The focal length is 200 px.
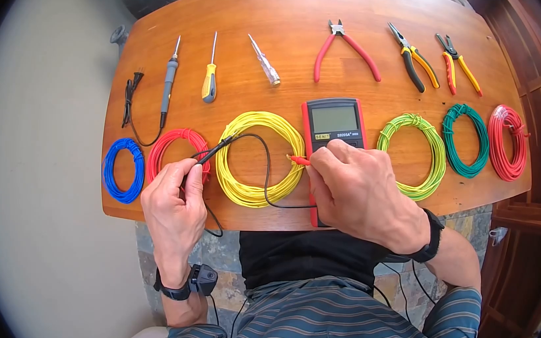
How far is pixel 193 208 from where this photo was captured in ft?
0.741

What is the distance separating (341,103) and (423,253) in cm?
22.7

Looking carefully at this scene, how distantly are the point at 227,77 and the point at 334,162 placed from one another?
25.5cm

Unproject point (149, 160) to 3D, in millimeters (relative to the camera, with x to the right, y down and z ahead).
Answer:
(-227, -16, 329)

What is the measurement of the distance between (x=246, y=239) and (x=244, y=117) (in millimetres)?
331

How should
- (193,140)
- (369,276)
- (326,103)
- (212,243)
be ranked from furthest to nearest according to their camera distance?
(212,243) > (369,276) > (193,140) > (326,103)

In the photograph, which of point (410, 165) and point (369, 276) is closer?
point (410, 165)

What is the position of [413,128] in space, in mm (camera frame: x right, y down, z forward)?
(238, -67, 270)

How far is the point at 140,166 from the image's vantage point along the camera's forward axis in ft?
1.109

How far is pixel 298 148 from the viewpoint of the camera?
0.288 m

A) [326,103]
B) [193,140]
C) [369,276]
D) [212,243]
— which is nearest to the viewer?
[326,103]

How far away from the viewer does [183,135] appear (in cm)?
31.9

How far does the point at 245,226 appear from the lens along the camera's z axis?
310mm

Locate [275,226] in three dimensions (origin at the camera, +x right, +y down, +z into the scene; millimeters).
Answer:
(7, 90, 308)

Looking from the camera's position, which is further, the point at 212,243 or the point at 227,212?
the point at 212,243

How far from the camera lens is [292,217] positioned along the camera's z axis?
1.004 ft

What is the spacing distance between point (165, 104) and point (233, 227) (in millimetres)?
264

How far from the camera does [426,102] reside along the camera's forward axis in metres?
0.268

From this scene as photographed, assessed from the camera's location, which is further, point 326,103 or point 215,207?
point 215,207

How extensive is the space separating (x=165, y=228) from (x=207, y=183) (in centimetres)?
13.3

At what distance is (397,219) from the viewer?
0.173 meters

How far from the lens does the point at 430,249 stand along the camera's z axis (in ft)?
0.534

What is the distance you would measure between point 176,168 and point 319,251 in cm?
37.3
